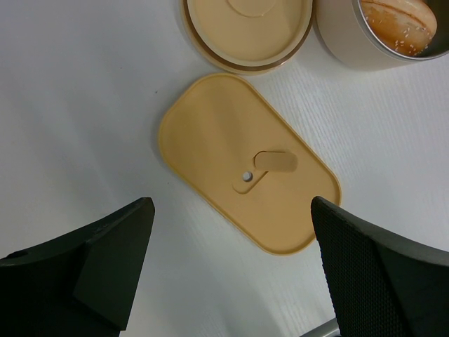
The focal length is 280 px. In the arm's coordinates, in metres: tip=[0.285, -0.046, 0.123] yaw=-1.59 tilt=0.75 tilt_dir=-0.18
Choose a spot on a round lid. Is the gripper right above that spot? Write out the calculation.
Round lid: at (247, 36)
Spot straight below the gripper: (214, 174)
Offset right in the image ≈ 0.029 m
Offset up in the image ≈ 0.119 m
Image right, in the arm's axes = (cos(yaw), sin(yaw)) = (cos(-1.59), sin(-1.59)) = (-0.019, -1.000)
Image up, in the arm's axes = (-sin(yaw), cos(yaw)) = (1.000, -0.019)
Move = offset right × image right + offset up × image up = 0.029 × (-0.019, -1.000) + 0.119 × (1.000, -0.019) = (0.118, -0.031) m
New position = tip + move = (0.285, -0.046) + (0.118, -0.031) = (0.403, -0.077) m
Distance to move = √(0.118² + (-0.031)²) = 0.122 m
Lined up (within 0.02 m)? 0.122 ≥ 0.02, so no
